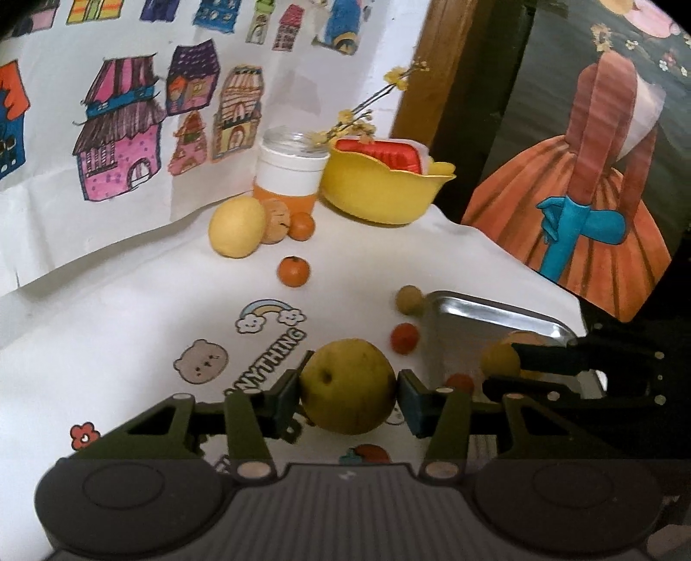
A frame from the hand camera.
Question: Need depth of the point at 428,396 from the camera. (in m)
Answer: 0.109 metres

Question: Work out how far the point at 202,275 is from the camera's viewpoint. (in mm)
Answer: 266 millimetres

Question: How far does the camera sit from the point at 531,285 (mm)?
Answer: 430 millimetres

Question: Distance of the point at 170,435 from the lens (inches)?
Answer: 2.6 inches

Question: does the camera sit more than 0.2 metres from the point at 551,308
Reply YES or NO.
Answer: YES

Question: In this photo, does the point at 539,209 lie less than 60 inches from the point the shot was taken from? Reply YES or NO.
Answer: YES

